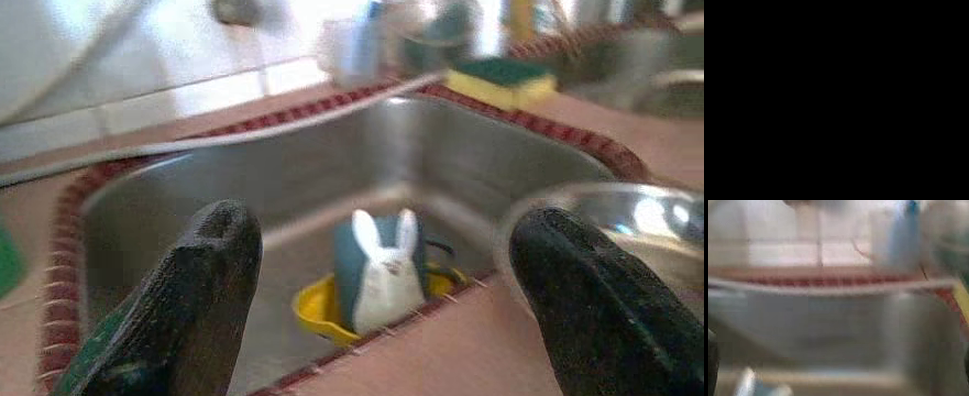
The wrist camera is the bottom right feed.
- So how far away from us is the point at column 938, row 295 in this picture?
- Around 45.7 centimeters.
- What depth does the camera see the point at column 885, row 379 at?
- It's roughly 52.0 centimeters from the lens.
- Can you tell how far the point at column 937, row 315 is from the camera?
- 44.9 centimeters from the camera.
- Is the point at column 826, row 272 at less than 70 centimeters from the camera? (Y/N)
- Y
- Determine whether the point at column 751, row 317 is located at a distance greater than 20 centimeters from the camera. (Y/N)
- Y
